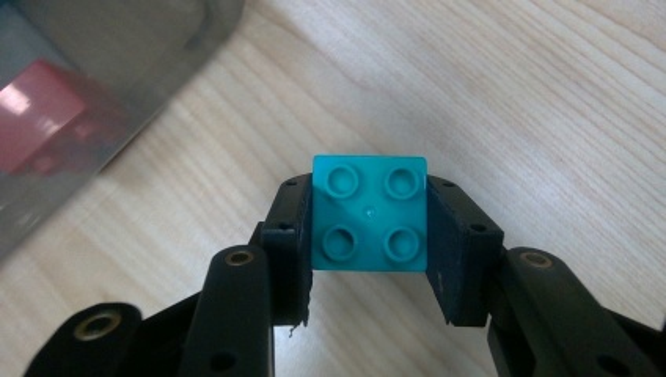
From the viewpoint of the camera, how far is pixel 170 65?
138mm

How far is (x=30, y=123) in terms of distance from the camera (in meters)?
0.102

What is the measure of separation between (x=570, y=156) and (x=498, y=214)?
0.035m

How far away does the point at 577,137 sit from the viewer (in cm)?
12.9

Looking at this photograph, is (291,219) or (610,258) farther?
(610,258)

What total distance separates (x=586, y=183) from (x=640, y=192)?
1.9 centimetres

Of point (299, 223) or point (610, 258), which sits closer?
point (299, 223)

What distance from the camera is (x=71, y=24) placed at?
141 mm

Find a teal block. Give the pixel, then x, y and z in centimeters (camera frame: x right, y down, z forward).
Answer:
(371,214), at (1.1, 0.7, 9.5)

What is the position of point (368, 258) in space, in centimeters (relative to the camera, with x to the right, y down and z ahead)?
(1.0, 1.9, 9.4)

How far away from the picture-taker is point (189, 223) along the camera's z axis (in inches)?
5.20

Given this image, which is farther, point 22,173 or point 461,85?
point 461,85

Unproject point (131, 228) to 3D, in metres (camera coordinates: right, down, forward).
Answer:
(-0.079, 0.016, 0.133)

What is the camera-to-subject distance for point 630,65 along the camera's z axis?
0.130m

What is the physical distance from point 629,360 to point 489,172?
0.292 ft

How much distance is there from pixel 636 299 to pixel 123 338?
159 mm

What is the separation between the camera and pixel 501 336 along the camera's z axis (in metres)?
0.069

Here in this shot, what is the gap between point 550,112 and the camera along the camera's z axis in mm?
130
